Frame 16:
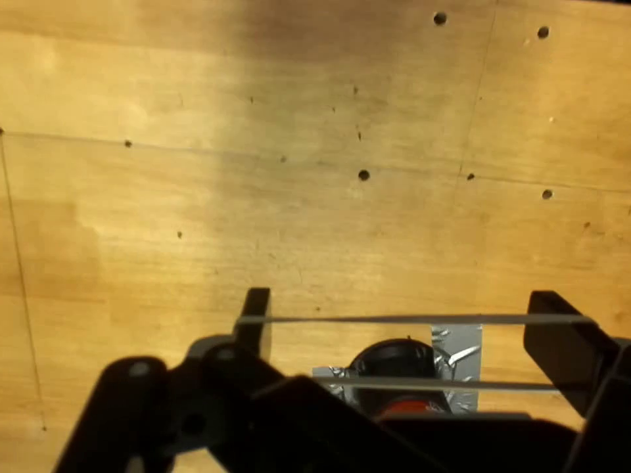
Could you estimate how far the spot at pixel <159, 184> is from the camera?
Approx. 40.9 centimeters
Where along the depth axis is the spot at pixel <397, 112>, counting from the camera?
Approx. 39.0 centimeters
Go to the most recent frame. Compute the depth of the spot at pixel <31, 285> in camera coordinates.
Approx. 44.0 centimeters
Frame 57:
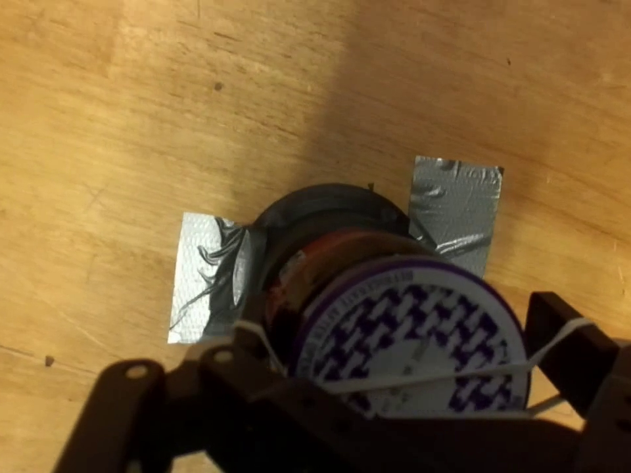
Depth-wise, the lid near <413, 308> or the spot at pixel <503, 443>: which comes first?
The spot at pixel <503, 443>
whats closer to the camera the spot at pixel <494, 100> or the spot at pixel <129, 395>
The spot at pixel <129, 395>
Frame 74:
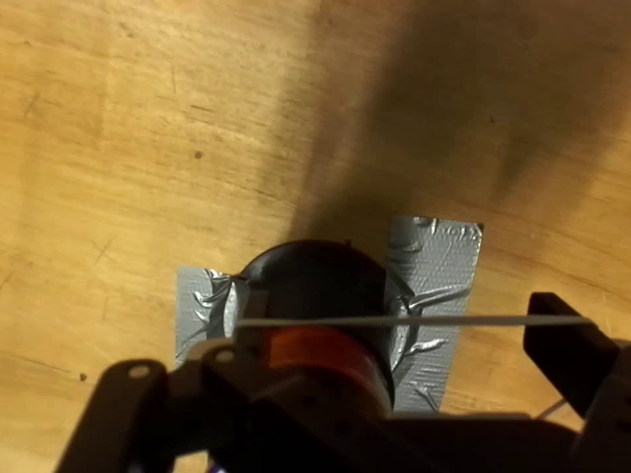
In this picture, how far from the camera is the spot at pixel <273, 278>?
Approx. 26.1 centimeters
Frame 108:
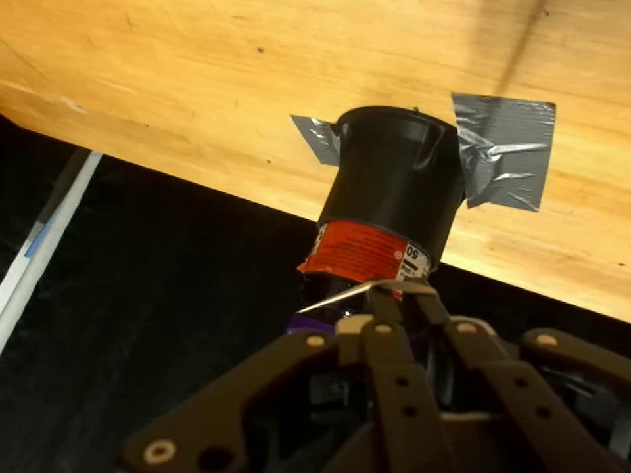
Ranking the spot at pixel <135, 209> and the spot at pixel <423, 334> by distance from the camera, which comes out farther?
The spot at pixel <135, 209>
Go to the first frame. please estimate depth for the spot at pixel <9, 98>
Approx. 38.6 centimeters
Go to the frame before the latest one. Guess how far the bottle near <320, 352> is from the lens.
Approx. 19.5 centimeters
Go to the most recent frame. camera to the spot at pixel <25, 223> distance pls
Approx. 88.8 centimeters
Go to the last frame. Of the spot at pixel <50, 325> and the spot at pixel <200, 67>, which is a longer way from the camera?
The spot at pixel <50, 325>
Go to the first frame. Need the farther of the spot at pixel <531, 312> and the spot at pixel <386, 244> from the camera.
The spot at pixel <386, 244>
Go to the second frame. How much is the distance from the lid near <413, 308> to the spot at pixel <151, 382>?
Approx. 7.4 centimeters
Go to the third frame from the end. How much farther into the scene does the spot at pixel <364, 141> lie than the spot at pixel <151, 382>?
Approx. 14.8 centimeters
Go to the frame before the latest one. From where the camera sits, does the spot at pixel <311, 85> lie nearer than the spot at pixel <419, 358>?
Yes
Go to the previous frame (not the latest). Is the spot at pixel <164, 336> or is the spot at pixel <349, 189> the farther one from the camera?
The spot at pixel <164, 336>
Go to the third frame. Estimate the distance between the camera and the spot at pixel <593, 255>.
Approx. 25.4 centimeters
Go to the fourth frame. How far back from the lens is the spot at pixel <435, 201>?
Approx. 28.5 centimeters
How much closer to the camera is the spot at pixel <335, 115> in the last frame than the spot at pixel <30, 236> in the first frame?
11.4 centimeters
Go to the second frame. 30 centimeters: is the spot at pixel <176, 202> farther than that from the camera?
No
